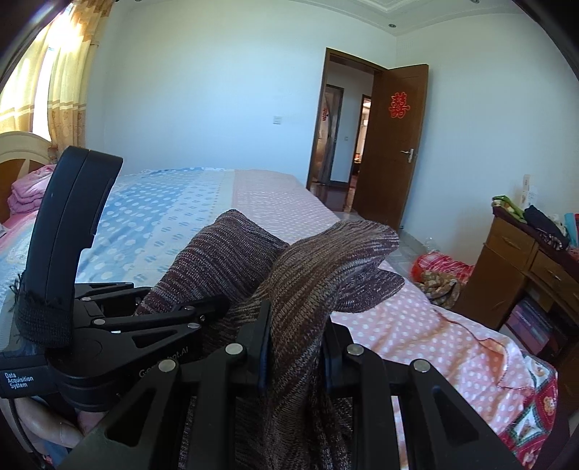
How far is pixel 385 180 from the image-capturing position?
2.20 m

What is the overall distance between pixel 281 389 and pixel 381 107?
280.4 centimetres

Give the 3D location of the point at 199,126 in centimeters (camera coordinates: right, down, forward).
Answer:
(-89.7, -119.7, 180.1)

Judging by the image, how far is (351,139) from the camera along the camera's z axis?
12.232 ft

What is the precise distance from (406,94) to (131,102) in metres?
2.81

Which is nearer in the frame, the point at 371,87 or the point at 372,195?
the point at 372,195

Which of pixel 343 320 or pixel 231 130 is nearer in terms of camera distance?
pixel 343 320

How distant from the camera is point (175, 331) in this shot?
3.84 inches

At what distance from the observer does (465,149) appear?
1.25 m

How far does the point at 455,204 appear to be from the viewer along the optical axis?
145.3 cm

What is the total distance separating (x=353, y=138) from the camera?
372.5cm

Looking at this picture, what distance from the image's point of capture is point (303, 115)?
2.00m

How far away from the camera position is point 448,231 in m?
1.56

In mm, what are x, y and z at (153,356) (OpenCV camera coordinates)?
(-58, 45, 72)

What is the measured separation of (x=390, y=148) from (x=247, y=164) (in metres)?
1.52

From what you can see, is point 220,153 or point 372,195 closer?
point 220,153

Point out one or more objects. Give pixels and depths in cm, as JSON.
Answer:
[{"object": "door", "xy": [393, 145], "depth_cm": 200.2}]

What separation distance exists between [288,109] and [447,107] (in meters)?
1.56
